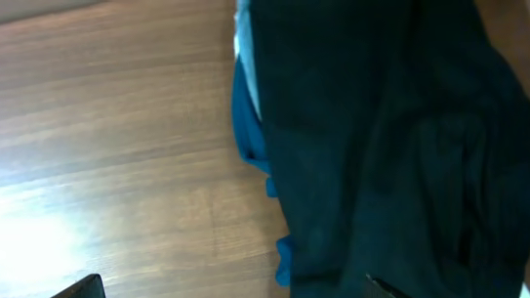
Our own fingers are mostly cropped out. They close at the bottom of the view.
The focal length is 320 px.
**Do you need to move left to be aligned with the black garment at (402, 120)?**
no

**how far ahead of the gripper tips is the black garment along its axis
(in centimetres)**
23.8 cm

